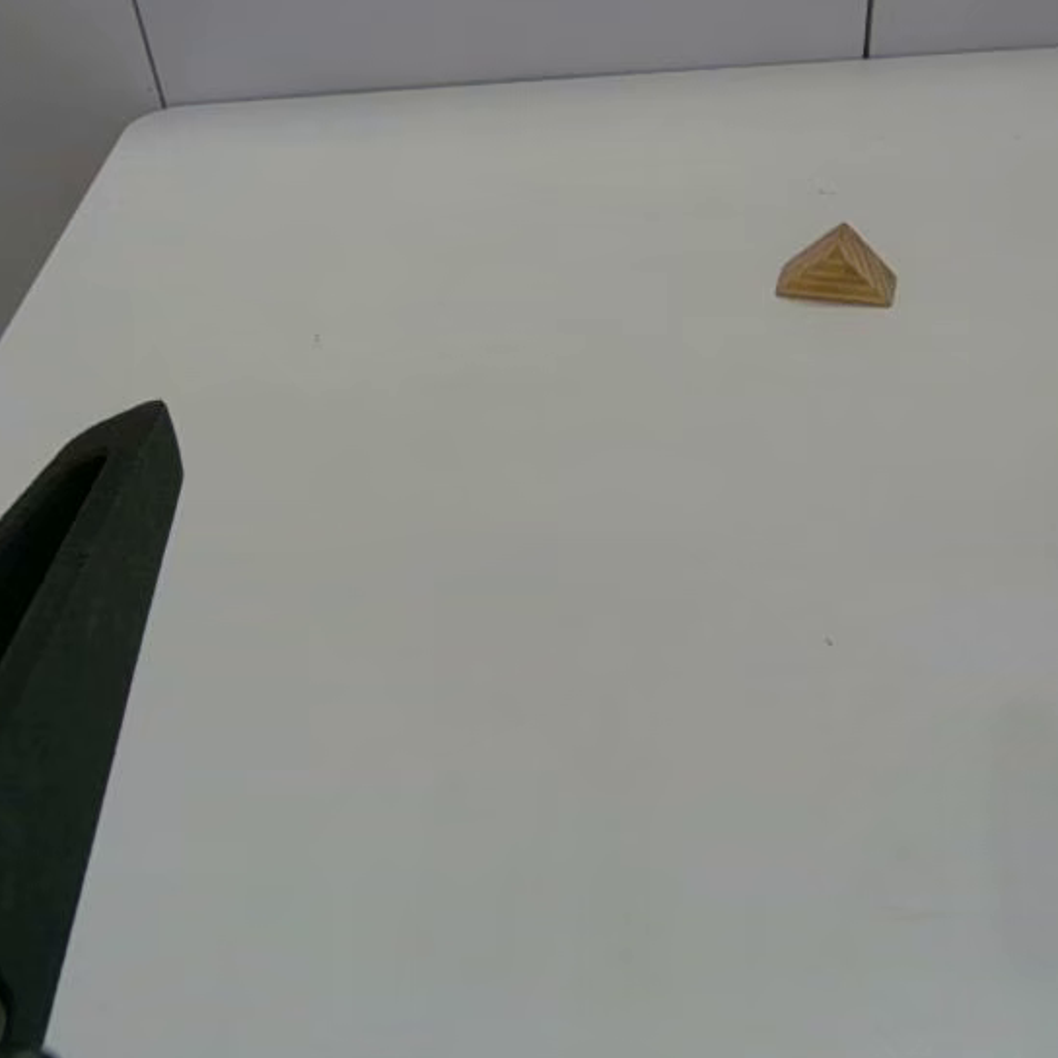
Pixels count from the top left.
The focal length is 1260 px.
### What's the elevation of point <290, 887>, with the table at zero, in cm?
0.0 centimeters

